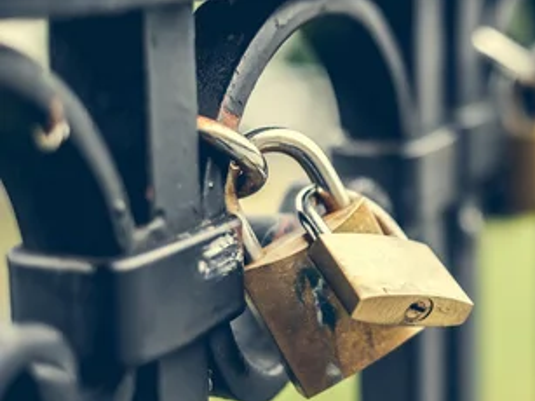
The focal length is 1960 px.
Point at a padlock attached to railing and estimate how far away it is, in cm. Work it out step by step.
Pixel: (342, 281)
Endpoints: (251, 135), (387, 351)
Apparent size = √((387 - 251)² + (351 - 135)²) = 255 px
Real size ≈ 6.0 cm
Depth = focal length × real size / apparent size = 1960 × 6.0 / 255 = 46.1 cm
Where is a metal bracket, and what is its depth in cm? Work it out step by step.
Pixel: (133, 295)
Endpoints: (13, 311), (241, 283)
Apparent size = √((241 - 13)² + (311 - 283)²) = 230 px
Real size ≈ 5.0 cm
Depth = focal length × real size / apparent size = 1960 × 5.0 / 230 = 42.6 cm
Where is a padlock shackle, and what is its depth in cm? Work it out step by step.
Pixel: (304, 159)
Endpoints: (260, 128), (351, 197)
Apparent size = √((351 - 260)² + (197 - 128)²) = 114 px
Real size ≈ 2.7 cm
Depth = focal length × real size / apparent size = 1960 × 2.7 / 114 = 46.4 cm
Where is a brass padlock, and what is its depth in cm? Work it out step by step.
Pixel: (305, 290)
Endpoints: (291, 133), (326, 387)
Apparent size = √((326 - 291)² + (387 - 133)²) = 256 px
Real size ≈ 6.0 cm
Depth = focal length × real size / apparent size = 1960 × 6.0 / 256 = 45.9 cm
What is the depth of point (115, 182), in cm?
41.8
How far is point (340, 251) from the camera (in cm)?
45.0
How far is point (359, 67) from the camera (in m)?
0.540
